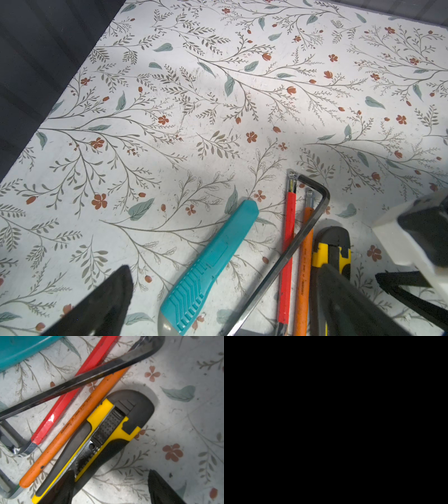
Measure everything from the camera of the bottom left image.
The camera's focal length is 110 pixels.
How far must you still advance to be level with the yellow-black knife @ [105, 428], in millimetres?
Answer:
Around 12 millimeters
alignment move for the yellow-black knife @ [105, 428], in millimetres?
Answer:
Left: 4 millimeters / up: 38 millimeters
